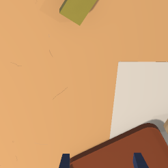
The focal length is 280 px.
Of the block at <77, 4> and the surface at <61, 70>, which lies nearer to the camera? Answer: block at <77, 4>
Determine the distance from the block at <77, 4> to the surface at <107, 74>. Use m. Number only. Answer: 0.114
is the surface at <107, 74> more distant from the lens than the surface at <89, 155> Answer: no
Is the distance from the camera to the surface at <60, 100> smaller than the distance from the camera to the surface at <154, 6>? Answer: no
